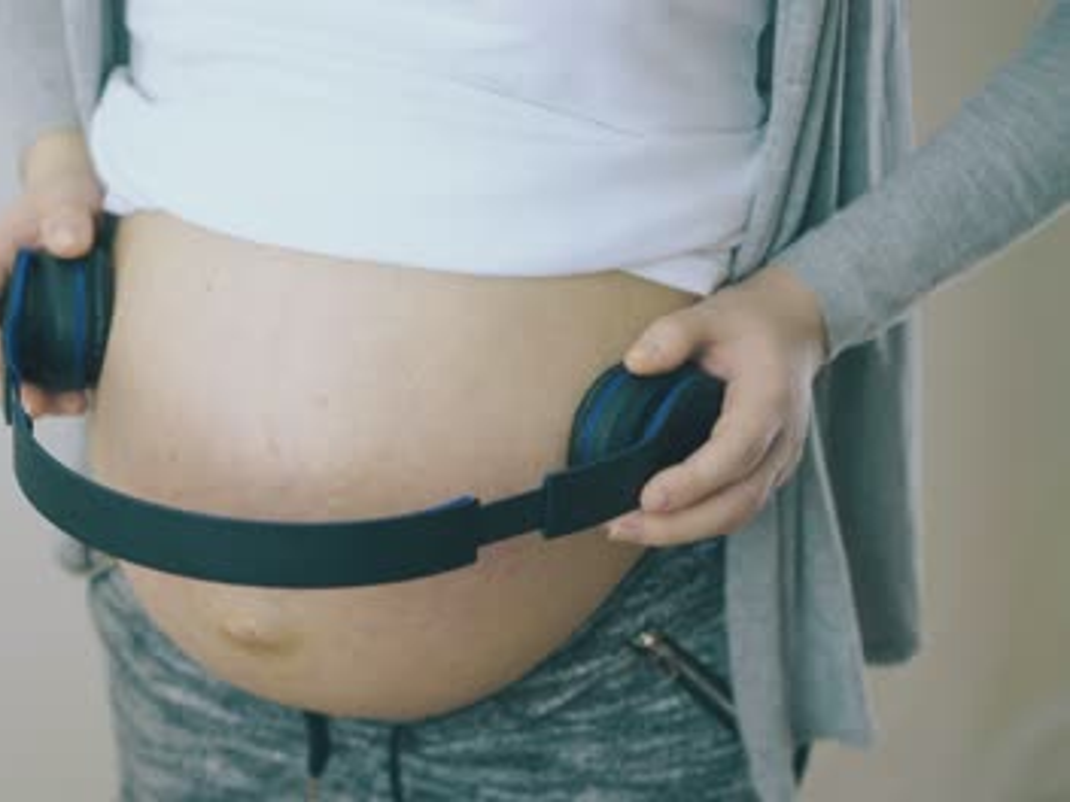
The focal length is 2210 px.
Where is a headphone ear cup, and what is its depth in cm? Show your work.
Location: (62, 314)
Opposite edges: (47, 387), (104, 220)
Size in pixels = √((104 − 47)² + (387 − 220)²) = 176 px
Real size ≈ 6.2 cm
Depth = focal length × real size / size in pixels = 2210 × 6.2 / 176 = 77.9 cm
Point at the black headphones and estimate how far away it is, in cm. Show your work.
Location: (317, 551)
Opposite edges: (7, 417), (688, 454)
Size in pixels = √((688 − 7)² + (454 − 417)²) = 682 px
Real size ≈ 21.4 cm
Depth = focal length × real size / size in pixels = 2210 × 21.4 / 682 = 69.3 cm
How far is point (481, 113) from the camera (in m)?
0.730
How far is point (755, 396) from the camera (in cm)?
71.7
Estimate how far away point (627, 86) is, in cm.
73.3
